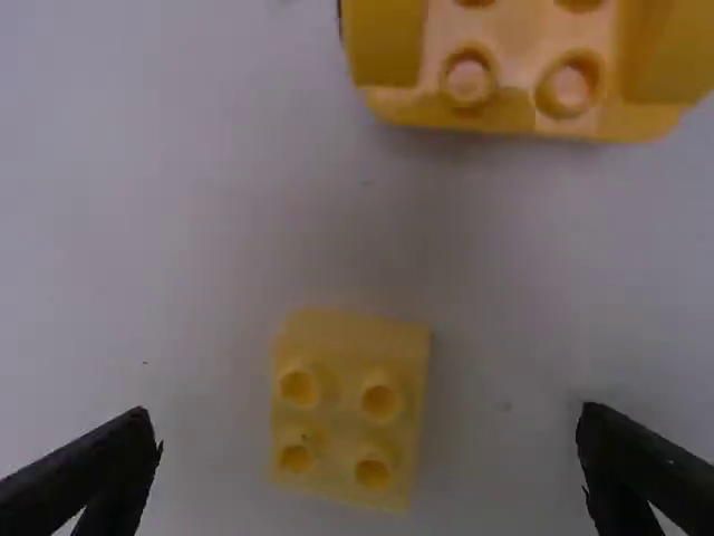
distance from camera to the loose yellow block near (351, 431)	8.9 cm
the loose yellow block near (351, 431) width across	3.1 cm
